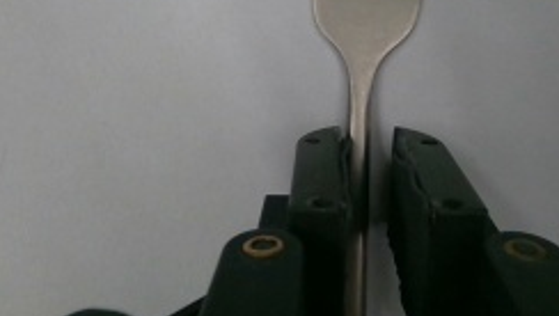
- Where along the depth axis is the spot at pixel (x=372, y=168), counting from the camera?
- Approx. 9.3 cm
- What is the distance between the camera and the spot at pixel (x=424, y=241)?
- Approx. 7.0 cm
- What's the camera's distance to the spot at pixel (x=555, y=37)?
- Approx. 10.3 cm
- Could you estimate how far the spot at pixel (x=473, y=95) is from the camera?
- Approx. 10.6 cm
- Of the spot at pixel (x=218, y=46) and the spot at pixel (x=342, y=191), which sits deeper in the scene?
- The spot at pixel (x=218, y=46)
- So how far is the spot at pixel (x=381, y=145) from the spot at pixel (x=424, y=241)?
- Approx. 2.7 cm
- What is the distance between the camera and the spot at pixel (x=381, y=145)?
- Approx. 9.3 cm
